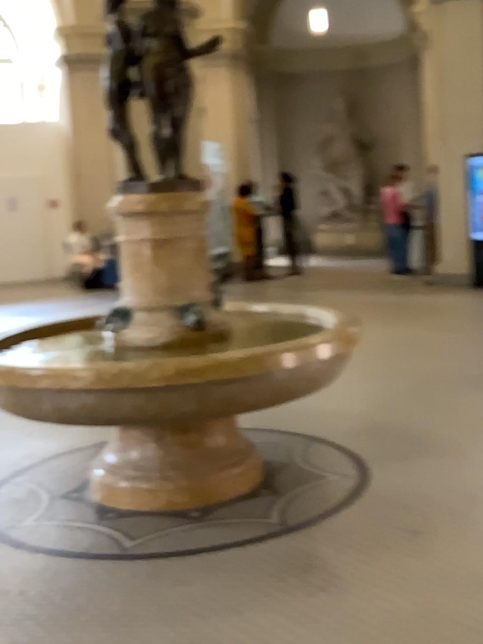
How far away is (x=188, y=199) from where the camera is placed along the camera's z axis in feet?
14.7

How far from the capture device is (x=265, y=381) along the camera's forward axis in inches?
152

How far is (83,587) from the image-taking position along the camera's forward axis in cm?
357

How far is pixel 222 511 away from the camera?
4.23m

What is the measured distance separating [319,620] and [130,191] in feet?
7.34

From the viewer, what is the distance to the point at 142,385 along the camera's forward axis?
12.3ft

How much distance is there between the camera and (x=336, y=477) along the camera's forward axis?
454 centimetres

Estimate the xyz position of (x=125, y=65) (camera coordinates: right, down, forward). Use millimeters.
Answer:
(-565, -1252, 4382)

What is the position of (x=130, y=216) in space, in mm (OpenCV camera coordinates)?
(-544, -514, 4439)

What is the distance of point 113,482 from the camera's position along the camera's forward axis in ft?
14.4

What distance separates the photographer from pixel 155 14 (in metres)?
4.46

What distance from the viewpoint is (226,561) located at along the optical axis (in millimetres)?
3698

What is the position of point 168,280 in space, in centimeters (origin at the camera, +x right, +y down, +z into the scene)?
(-36, -21, 447)
